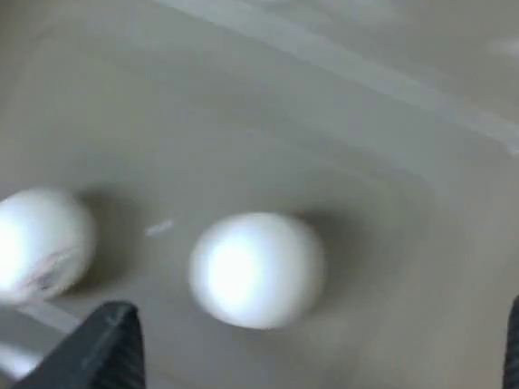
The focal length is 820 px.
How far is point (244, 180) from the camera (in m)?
0.302
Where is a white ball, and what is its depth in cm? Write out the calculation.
Pixel: (257, 258)
Endpoints: (257, 213), (257, 328)
Span in the image = 328 - 213 = 115 px
Physical span ~ 3.8 cm
Distance from the camera = focal length * physical span / span in the image = 820 * 3.8 / 115 = 27.1 cm
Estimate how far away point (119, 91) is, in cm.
31.5
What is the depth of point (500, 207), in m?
0.286
